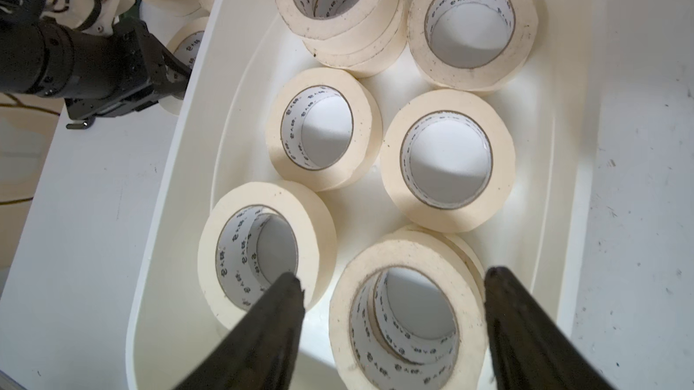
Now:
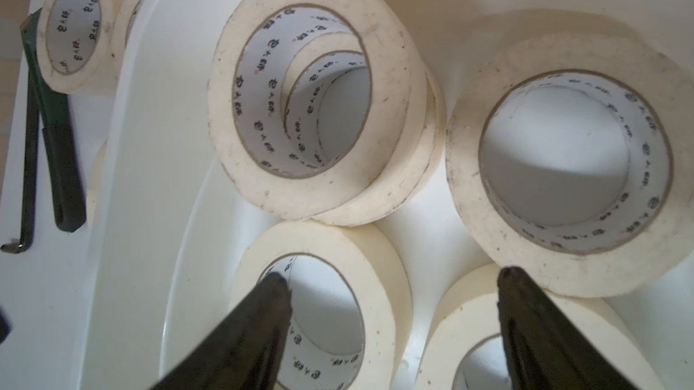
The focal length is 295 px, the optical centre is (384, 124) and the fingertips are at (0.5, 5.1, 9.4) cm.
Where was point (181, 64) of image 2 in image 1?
out of view
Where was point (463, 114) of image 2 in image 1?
[417, 2]
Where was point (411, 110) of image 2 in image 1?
out of view
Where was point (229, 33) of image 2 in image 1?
out of view
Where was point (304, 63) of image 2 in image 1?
out of view
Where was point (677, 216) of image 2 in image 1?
[515, 45]
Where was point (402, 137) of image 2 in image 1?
out of view
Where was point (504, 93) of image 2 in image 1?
out of view
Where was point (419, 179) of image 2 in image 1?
[391, 40]
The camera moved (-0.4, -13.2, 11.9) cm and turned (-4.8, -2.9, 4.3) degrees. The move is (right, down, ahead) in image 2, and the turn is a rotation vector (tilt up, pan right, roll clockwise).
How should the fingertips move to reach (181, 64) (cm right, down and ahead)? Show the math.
Same point in image 1: out of view, so can't triangulate
Depth by eye ≈ 17.6 cm
Right of the camera ≈ -12.2 cm
Down from the camera ≈ -3.3 cm
Offset = (right, down, depth) - fingertips = (-12.2, -3.3, 17.6) - (0.5, 5.1, 9.4) = (-12.7, -8.4, 8.2) cm
If I closed now, would that point be between the fingertips? no
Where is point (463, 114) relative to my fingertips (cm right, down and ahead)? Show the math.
Same point in image 1: (417, 2)
Lens distortion: small, but non-square pixels can throw off triangulation
Depth by eye ≈ 15.8 cm
Right of the camera = (x - centre x) · depth / focal length = (463 - 384) · 15.8 / 295 = 4.2 cm
Down from the camera = (y - centre y) · depth / focal length = (114 - 124) · 15.8 / 295 = -0.5 cm
Offset = (right, down, depth) - fingertips = (4.2, -0.5, 15.8) - (0.5, 5.1, 9.4) = (3.7, -5.6, 6.4) cm
If I closed now, would that point be between the fingertips? no
